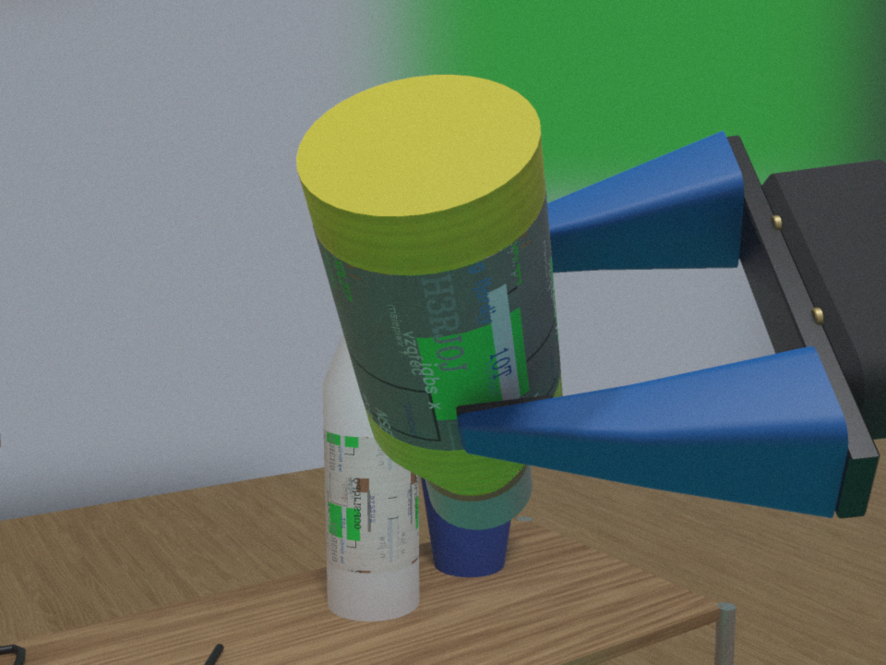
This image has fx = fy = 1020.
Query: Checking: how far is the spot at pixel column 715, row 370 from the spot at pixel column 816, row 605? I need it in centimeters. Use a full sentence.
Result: A string stretched from the spot at pixel column 715, row 370 to the spot at pixel column 816, row 605 would measure 315.9 centimeters.
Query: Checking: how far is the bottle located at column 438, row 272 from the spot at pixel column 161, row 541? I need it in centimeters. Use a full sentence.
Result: A string stretched from the bottle located at column 438, row 272 to the spot at pixel column 161, row 541 would measure 366.5 centimeters.
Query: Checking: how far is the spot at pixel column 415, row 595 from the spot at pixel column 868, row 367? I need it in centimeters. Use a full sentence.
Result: A string stretched from the spot at pixel column 415, row 595 to the spot at pixel column 868, row 367 would measure 66.3 centimeters.
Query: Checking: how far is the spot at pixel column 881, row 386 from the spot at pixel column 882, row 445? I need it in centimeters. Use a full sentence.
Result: A string stretched from the spot at pixel column 881, row 386 to the spot at pixel column 882, row 445 would measure 511.2 centimeters.
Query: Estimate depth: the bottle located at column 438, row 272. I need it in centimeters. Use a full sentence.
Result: The picture puts the bottle located at column 438, row 272 at a depth of 20.5 centimeters.
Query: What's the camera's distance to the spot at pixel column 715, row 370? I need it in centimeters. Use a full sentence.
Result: The camera sees the spot at pixel column 715, row 370 at a depth of 21.9 centimeters.
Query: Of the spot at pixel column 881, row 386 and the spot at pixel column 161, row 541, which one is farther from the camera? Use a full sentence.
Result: Of the spot at pixel column 161, row 541 and the spot at pixel column 881, row 386, the one with the larger depth is the spot at pixel column 161, row 541.
